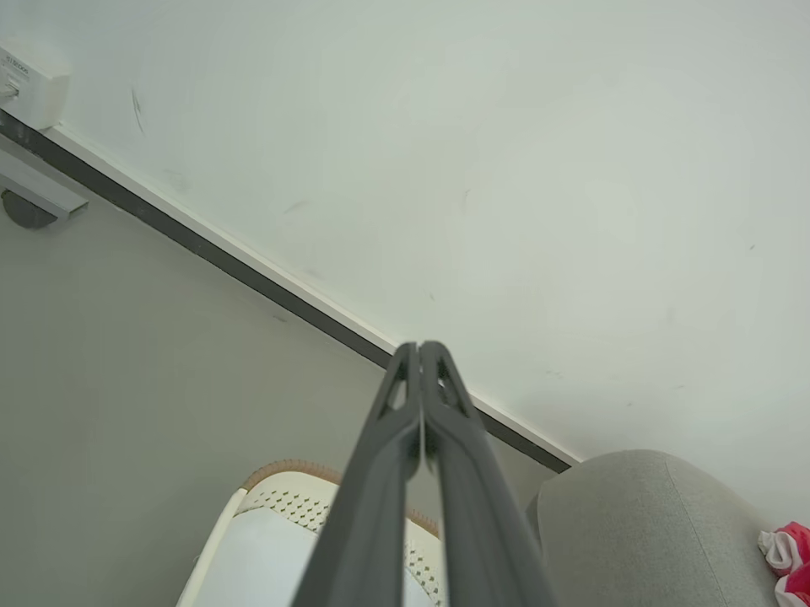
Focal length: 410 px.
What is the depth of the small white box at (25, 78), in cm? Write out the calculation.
True size ≈ 10.0 cm
Opposite edges: (10, 114), (38, 49)
Size in pixels = √((38 - 10)² + (114 - 49)²) = 71 px
Distance = focal length × true size / size in pixels = 410 × 10.0 / 71 = 57.7 cm
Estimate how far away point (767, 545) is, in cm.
50.4
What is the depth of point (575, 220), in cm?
63.6
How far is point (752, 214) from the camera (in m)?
0.601
